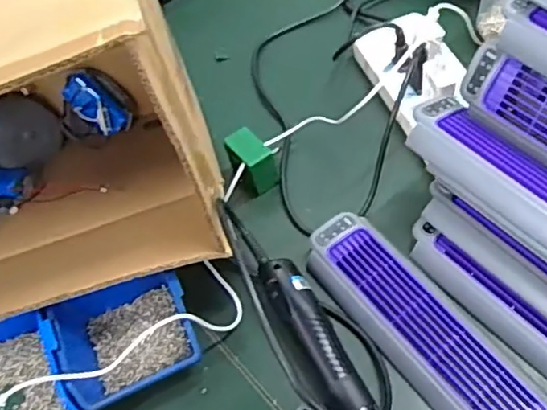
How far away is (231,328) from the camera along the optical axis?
0.601m

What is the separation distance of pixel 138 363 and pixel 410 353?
10.15 inches

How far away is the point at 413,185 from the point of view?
0.661 metres

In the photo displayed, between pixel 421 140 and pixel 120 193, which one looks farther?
pixel 120 193

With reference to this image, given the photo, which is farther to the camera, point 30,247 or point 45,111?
point 45,111

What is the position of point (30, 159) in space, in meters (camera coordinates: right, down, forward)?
(-0.277, -0.049, 0.761)

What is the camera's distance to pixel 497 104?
519 mm

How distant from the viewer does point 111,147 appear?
2.440 ft

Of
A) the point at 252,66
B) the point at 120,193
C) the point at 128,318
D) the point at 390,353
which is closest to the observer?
the point at 390,353

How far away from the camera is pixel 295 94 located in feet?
2.533

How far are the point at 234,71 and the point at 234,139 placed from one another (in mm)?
170

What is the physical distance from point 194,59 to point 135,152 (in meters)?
0.175

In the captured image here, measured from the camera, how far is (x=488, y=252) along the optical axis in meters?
0.552

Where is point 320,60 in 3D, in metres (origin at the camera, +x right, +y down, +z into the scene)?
(0.063, -0.183, 0.797)

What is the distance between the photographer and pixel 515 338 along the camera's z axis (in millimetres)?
527

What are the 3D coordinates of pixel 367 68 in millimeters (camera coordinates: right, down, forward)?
(119, -168, 763)

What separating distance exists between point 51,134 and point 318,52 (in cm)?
34.0

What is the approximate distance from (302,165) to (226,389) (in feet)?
0.923

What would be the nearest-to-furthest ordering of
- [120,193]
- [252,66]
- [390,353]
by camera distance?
1. [390,353]
2. [120,193]
3. [252,66]

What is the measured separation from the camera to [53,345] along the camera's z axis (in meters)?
0.558

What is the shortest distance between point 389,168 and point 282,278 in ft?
0.607

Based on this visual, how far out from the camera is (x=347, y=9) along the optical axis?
84.8 centimetres
